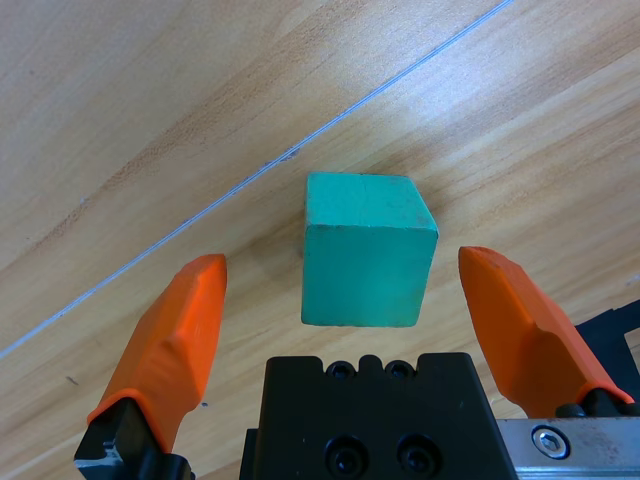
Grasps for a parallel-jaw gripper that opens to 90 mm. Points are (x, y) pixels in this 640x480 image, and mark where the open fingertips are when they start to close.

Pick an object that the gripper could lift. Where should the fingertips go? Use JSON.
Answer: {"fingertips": [[258, 210], [445, 257]]}

